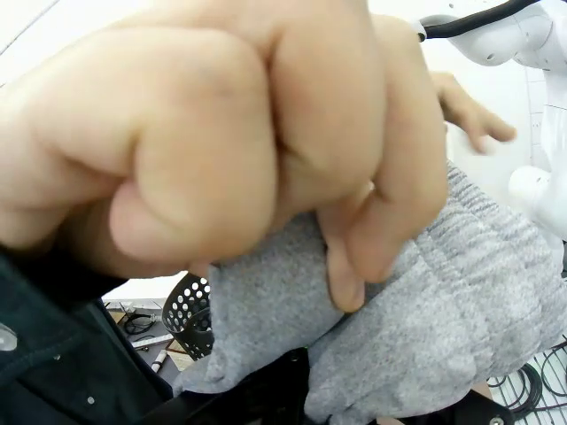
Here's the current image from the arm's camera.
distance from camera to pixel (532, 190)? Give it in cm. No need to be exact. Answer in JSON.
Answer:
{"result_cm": 52}
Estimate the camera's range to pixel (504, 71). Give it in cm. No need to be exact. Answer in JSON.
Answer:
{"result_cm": 129}
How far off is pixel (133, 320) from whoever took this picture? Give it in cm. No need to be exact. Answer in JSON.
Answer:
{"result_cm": 214}
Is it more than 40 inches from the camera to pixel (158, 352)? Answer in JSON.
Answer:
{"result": true}
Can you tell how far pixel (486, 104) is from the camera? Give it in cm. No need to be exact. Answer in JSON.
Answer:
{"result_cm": 138}
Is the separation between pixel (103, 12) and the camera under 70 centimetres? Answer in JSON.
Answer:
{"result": false}
